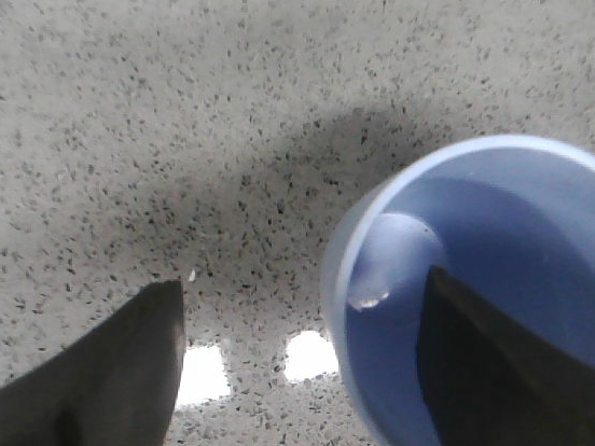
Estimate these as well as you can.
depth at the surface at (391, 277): 218 mm.
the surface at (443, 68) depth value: 221 mm.
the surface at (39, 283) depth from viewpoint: 209 mm.
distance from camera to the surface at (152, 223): 212 mm.
